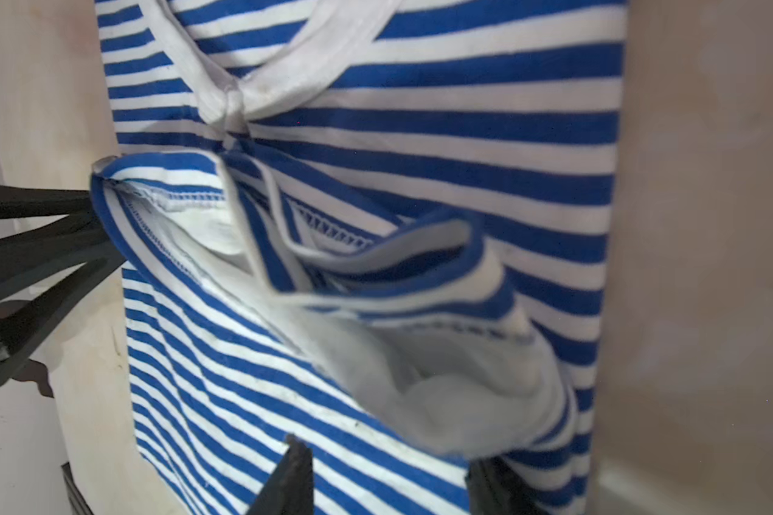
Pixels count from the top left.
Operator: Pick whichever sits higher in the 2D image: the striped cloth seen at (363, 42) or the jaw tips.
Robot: the striped cloth seen at (363, 42)
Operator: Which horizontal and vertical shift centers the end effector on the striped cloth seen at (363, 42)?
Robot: left: 0.2 inches, up: 3.2 inches
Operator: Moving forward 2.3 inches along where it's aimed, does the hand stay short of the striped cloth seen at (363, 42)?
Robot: no
